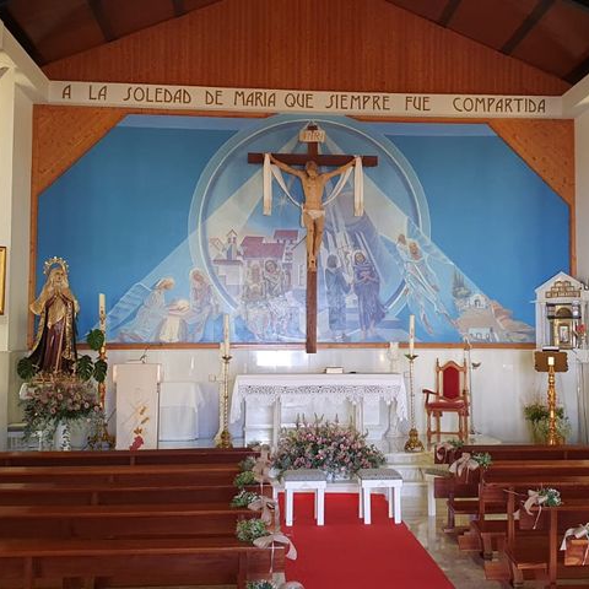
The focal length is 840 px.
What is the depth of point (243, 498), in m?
4.59
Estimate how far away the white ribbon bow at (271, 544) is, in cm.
372.7
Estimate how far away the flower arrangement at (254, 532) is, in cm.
386.2
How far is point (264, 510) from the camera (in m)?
4.38
